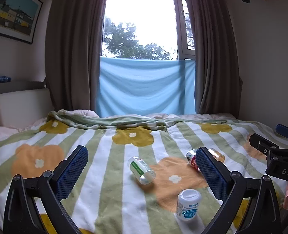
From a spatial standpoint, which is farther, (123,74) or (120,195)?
(123,74)

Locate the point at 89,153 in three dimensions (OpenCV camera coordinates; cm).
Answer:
(-25.8, 17.7, 55.7)

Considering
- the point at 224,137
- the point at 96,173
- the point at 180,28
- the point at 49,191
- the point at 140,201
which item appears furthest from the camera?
the point at 180,28

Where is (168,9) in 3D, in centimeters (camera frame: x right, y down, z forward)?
(30.1, -131.6, 114.1)

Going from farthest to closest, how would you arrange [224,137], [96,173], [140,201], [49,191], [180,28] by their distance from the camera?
1. [180,28]
2. [224,137]
3. [96,173]
4. [140,201]
5. [49,191]

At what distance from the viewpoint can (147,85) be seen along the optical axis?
131.9 cm

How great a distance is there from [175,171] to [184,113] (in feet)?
3.536

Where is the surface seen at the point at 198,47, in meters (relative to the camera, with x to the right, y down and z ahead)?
(0.577, -0.713, 1.116)

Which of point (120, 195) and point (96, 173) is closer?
point (120, 195)

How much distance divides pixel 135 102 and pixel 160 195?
1.078 m

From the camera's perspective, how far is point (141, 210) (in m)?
0.288

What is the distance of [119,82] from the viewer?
4.171 ft

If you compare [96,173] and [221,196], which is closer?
[221,196]

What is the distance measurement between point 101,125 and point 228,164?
31.21 inches

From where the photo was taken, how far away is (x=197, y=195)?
257mm

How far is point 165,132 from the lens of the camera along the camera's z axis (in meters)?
0.794

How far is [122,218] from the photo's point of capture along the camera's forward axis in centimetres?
25.2

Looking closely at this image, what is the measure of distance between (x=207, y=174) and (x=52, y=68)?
1.398 meters

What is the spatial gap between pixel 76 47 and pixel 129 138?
0.935 metres

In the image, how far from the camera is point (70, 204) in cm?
26.8

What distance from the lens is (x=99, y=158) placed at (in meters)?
0.531

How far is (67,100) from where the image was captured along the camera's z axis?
42.37 inches

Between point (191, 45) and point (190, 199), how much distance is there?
1520 mm
